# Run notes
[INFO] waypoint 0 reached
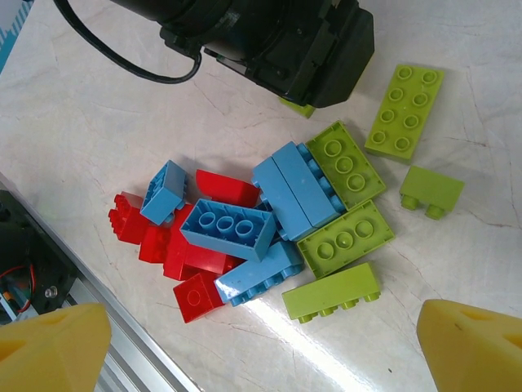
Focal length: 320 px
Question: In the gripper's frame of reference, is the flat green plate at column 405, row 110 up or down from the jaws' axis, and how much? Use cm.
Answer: Up: 3 cm

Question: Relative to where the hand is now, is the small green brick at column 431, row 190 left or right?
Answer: Right

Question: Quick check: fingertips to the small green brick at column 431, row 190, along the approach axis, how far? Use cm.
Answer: 11 cm

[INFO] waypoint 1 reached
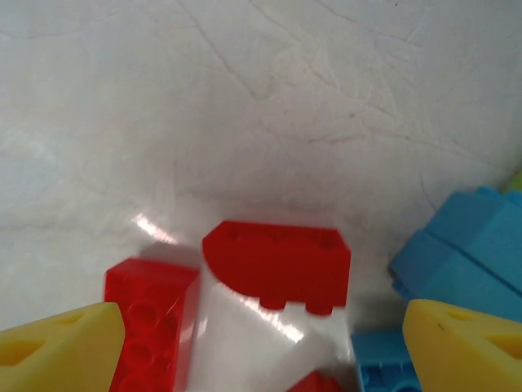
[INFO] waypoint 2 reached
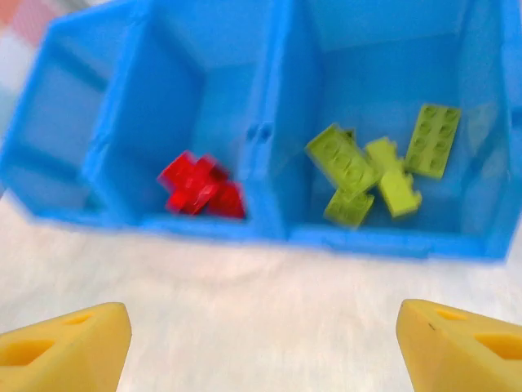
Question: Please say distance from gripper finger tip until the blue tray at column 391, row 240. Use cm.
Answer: 16 cm

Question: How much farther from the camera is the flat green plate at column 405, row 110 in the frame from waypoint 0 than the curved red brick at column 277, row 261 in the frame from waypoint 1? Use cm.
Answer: 12 cm

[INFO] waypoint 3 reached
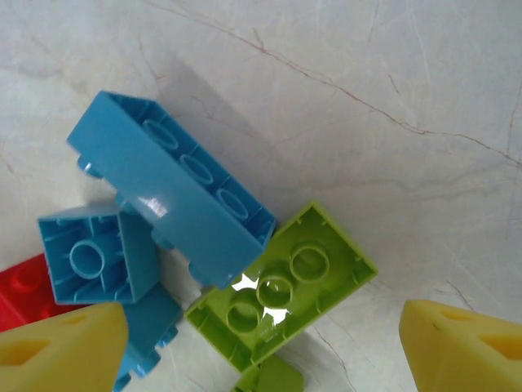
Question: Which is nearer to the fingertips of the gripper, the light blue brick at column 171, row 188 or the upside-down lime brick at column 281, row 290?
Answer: The upside-down lime brick

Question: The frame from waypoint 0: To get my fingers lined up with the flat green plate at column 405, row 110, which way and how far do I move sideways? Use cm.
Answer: Right: 10 cm

